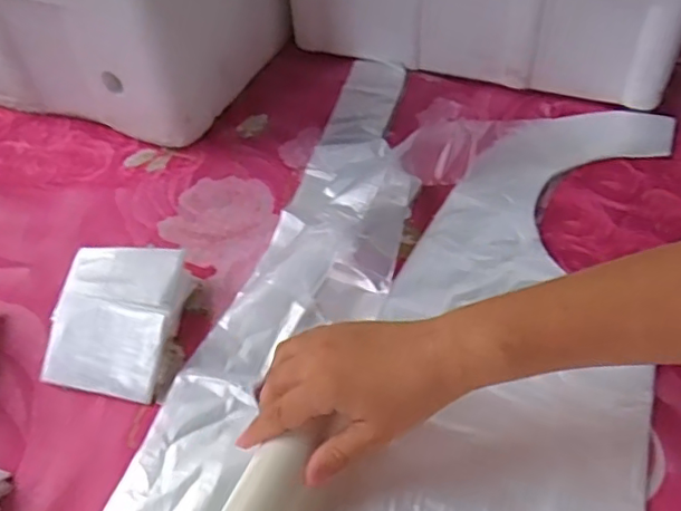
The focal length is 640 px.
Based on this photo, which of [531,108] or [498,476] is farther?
[531,108]

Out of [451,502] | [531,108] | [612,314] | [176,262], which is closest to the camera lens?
[612,314]

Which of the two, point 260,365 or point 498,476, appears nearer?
point 498,476

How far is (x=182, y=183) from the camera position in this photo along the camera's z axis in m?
0.60

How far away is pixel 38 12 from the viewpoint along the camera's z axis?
1.879 feet

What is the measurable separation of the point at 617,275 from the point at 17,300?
0.45 metres

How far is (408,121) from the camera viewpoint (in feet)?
2.10

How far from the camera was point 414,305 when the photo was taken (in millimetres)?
484

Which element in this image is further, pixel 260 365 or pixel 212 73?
pixel 212 73

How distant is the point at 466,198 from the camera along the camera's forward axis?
0.55 m

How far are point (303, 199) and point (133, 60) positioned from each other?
0.19m

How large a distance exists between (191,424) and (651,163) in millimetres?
456

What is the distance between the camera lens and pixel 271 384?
0.39 m

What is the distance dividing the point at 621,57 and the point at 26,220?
56.4 cm

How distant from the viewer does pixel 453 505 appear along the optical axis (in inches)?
15.21

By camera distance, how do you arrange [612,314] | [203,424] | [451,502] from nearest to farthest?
1. [612,314]
2. [451,502]
3. [203,424]

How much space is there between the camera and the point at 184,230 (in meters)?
0.56

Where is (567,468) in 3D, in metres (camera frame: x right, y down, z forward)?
(0.141, 0.132, 0.397)

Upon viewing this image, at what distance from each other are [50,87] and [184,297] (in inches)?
12.15

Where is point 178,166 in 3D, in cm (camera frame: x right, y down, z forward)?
(-15.5, -8.5, 61.2)

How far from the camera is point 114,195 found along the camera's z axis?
23.23 inches

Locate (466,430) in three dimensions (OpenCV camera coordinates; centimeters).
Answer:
(8.2, 11.3, 41.6)

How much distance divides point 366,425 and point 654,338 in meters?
0.17
